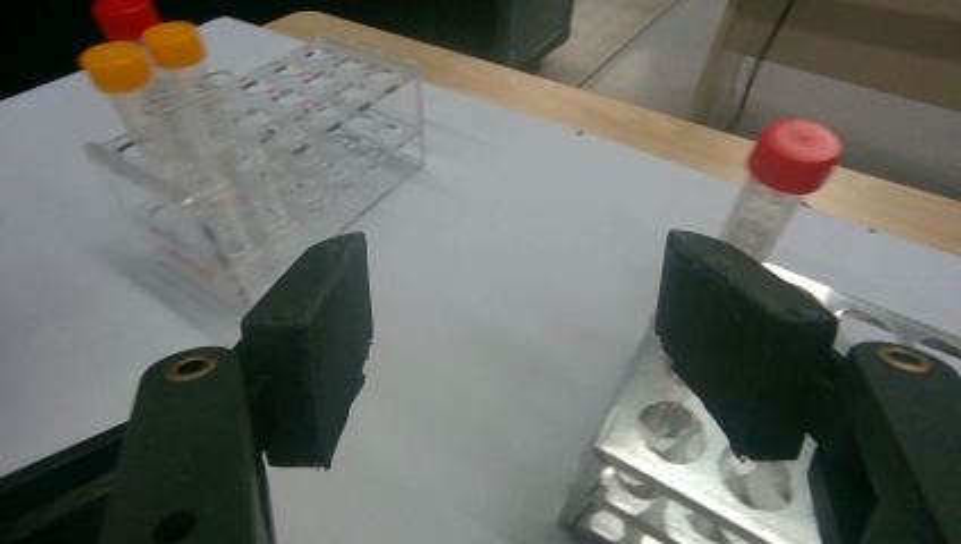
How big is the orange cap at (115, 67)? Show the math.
Real size ≈ 2.0 cm
Edge pixels: (115, 41), (115, 91)
Size in pixels = 91 - 41 = 50 px
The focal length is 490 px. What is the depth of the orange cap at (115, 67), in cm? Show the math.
Distance from the camera = focal length × real size / size in pixels = 490 × 2.0 / 50 = 19.6 cm
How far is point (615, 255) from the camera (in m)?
0.289
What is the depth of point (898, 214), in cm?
35.2
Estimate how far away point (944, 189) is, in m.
1.504
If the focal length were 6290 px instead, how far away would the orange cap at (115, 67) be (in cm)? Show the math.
Distance from the camera = focal length × real size / size in pixels = 6290 × 2.0 / 50 = 251.6 cm
